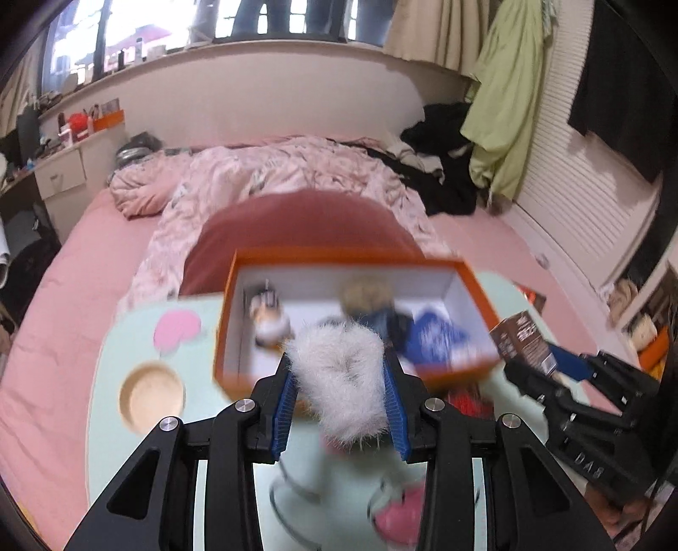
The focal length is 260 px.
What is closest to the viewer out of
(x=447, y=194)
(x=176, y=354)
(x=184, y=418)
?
(x=184, y=418)

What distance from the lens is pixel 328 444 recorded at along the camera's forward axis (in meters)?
0.182

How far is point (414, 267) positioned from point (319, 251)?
99 mm

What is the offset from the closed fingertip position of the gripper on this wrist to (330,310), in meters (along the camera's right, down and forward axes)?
(-0.008, -0.012, 0.140)

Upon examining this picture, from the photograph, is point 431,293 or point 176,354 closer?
point 176,354

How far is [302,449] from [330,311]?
0.458 feet

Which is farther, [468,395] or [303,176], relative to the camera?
[303,176]

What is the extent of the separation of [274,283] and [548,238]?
0.999 m

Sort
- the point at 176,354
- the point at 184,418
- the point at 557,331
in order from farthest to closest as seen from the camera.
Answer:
the point at 557,331 > the point at 176,354 > the point at 184,418

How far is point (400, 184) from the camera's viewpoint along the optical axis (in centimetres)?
90.8

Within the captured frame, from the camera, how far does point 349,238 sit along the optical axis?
0.323m

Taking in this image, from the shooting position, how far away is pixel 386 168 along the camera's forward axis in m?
0.960

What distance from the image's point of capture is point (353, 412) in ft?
0.318

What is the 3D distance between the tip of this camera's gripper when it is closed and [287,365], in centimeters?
3.5

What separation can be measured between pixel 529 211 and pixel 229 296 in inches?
43.18

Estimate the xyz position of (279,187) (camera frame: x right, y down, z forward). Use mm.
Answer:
(-129, -220, 540)

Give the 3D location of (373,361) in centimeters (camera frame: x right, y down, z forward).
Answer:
(1.4, 3.1, 10.7)

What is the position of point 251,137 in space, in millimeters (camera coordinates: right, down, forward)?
(-425, -729, 1076)

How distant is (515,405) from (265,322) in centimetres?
26.8

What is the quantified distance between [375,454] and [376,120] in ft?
4.453

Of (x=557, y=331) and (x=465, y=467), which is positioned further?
(x=557, y=331)

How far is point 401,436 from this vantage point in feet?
0.221

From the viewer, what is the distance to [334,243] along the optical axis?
31.4 centimetres

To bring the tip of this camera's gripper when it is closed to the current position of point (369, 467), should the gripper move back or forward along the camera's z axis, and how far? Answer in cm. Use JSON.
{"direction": "forward", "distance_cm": 4.0}

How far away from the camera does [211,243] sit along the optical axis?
0.297 metres

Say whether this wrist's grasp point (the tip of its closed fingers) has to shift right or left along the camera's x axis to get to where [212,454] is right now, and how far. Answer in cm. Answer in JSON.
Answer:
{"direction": "left", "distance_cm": 3.2}

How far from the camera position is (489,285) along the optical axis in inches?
13.47
